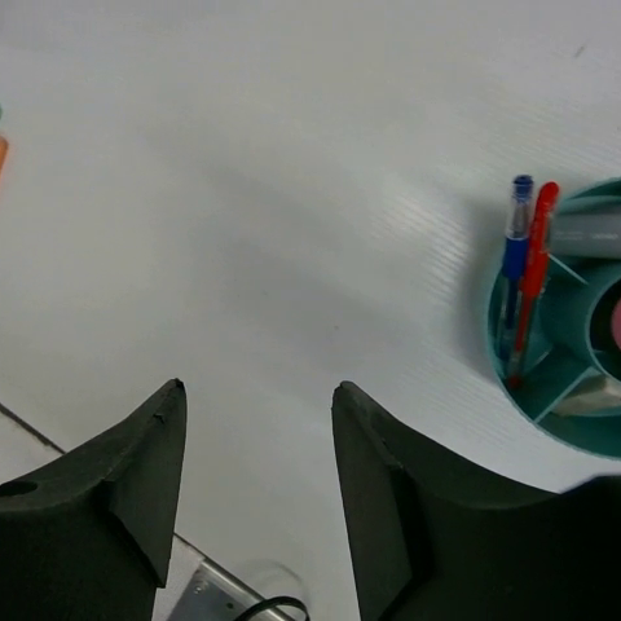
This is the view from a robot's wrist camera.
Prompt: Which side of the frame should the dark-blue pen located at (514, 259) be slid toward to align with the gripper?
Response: left

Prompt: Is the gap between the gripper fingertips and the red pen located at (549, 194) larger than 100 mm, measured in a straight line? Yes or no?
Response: yes

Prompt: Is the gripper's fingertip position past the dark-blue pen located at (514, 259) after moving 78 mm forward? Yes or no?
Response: no

